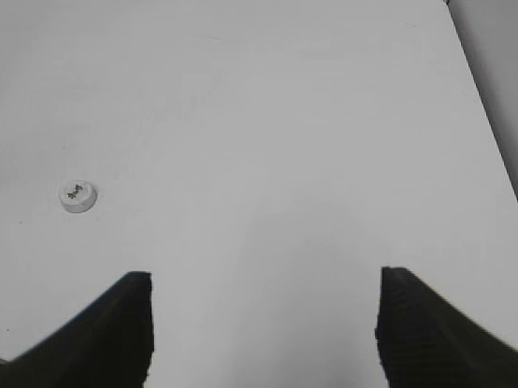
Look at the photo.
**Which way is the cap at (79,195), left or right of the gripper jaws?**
left

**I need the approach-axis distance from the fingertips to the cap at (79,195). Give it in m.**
0.29

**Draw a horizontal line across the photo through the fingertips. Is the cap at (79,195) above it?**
yes

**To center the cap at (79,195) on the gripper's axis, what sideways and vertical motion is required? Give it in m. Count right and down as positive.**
(-0.17, 0.09)

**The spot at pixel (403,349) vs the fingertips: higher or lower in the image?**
lower

